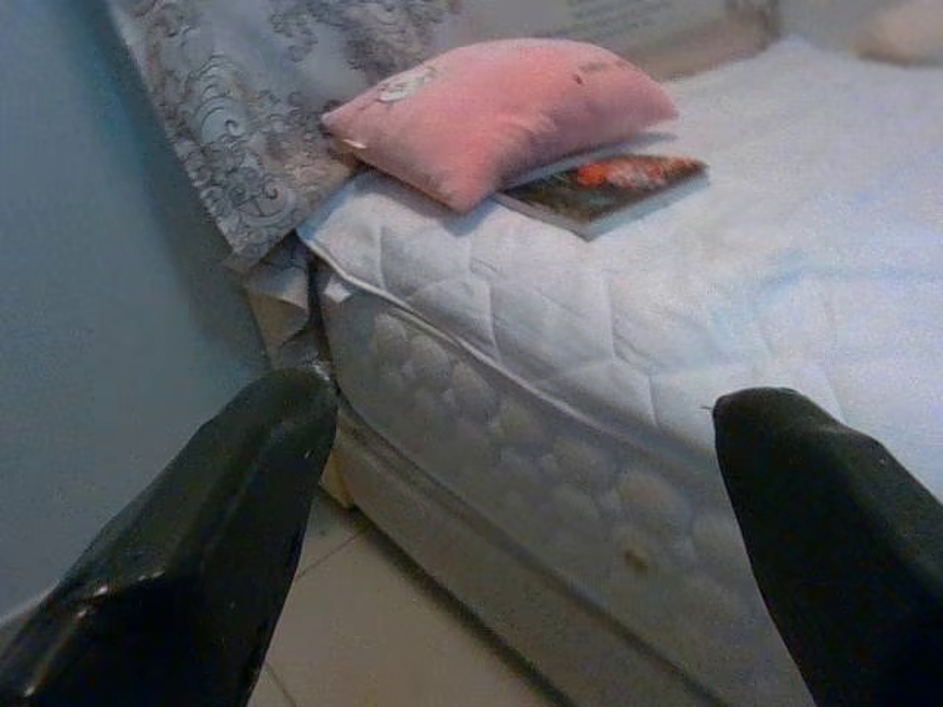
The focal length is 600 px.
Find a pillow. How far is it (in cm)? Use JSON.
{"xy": [495, 109], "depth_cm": 67.0}
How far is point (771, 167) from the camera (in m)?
0.69
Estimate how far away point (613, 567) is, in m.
0.56
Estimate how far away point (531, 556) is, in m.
0.67
